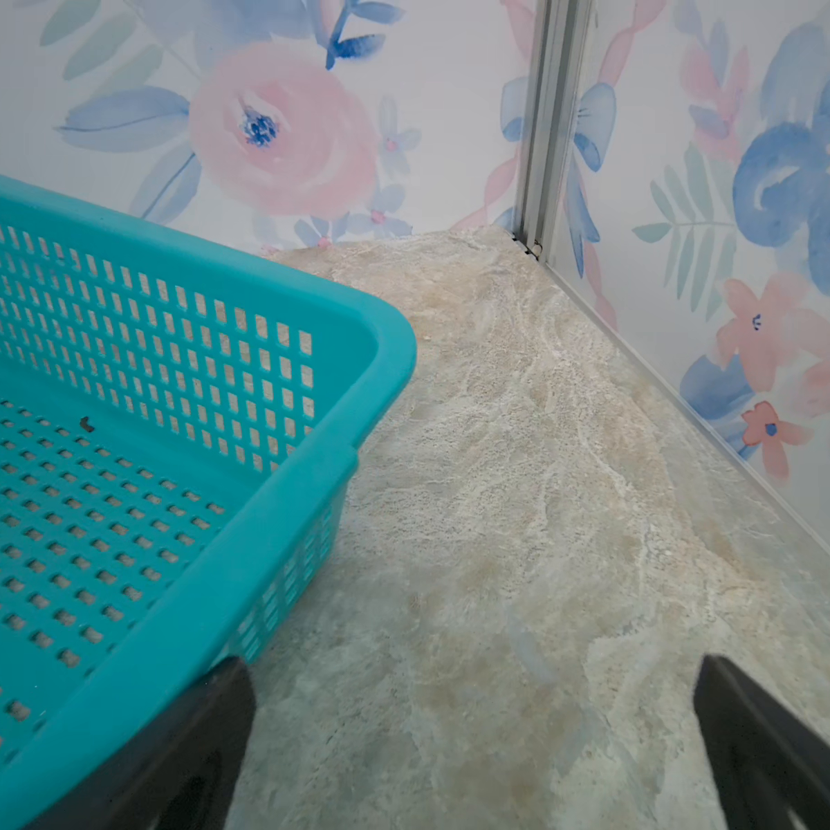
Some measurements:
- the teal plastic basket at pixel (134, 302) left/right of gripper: left
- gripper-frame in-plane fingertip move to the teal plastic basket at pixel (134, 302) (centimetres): left by 16.1, then up by 3.6
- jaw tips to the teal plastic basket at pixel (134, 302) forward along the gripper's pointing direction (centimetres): 14.9
